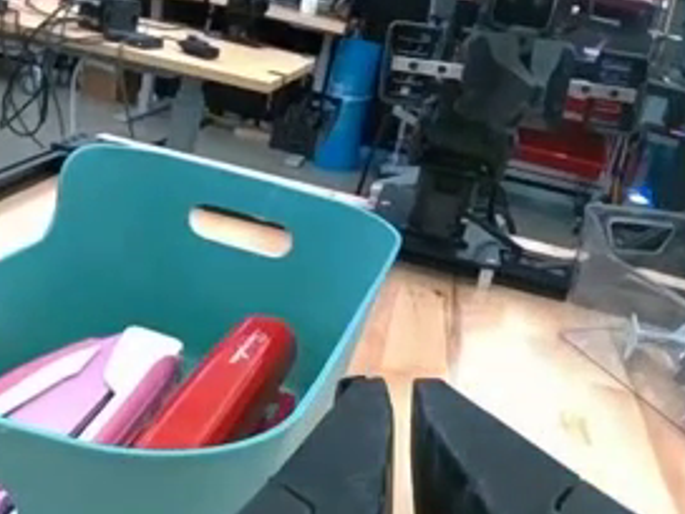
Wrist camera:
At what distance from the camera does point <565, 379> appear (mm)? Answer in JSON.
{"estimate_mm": 592}
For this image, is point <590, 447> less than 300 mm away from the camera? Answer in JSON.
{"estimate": false}
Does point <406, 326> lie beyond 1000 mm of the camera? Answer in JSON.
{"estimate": false}
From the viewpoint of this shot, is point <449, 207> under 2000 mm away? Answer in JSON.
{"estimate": true}
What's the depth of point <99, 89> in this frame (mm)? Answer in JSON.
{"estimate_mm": 3406}
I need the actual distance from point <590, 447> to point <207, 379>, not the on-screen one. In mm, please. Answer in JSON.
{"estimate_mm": 264}
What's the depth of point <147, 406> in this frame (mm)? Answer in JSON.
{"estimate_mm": 370}
